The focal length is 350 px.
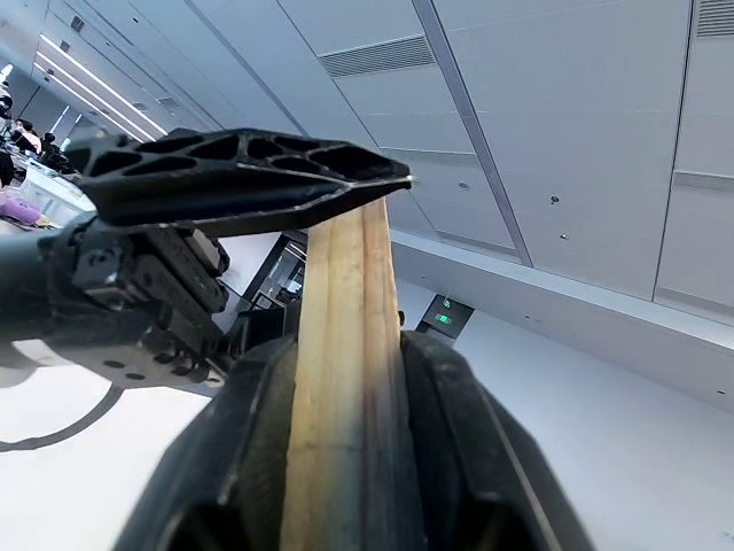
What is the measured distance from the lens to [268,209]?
0.09 m

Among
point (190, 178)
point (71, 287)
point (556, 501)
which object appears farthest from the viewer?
point (71, 287)

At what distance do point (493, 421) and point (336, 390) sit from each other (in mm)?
35

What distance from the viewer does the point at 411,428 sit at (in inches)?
2.97

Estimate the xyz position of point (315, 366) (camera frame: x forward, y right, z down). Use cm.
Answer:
(8.6, -1.2, 1.6)

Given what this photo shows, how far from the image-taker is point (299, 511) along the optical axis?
0.224 ft

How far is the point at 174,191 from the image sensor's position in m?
0.08

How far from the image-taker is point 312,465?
71 mm

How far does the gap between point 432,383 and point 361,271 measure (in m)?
0.04

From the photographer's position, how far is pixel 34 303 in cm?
15.5

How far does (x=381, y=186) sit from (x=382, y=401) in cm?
5.8

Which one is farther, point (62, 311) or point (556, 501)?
point (62, 311)

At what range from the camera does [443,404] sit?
6.3 centimetres

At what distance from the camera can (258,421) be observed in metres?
0.06

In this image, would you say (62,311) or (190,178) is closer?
(190,178)

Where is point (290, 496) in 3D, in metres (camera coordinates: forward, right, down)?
(0.069, -0.014, 0.039)

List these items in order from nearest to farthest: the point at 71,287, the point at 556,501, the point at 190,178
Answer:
the point at 556,501, the point at 190,178, the point at 71,287

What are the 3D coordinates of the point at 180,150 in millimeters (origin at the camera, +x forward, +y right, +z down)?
(89, -47, -38)

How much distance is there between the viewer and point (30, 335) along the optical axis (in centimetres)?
16.1

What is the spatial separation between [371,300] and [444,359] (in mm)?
28

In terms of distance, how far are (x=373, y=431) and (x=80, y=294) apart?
5.49 inches

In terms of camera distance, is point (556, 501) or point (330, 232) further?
point (330, 232)
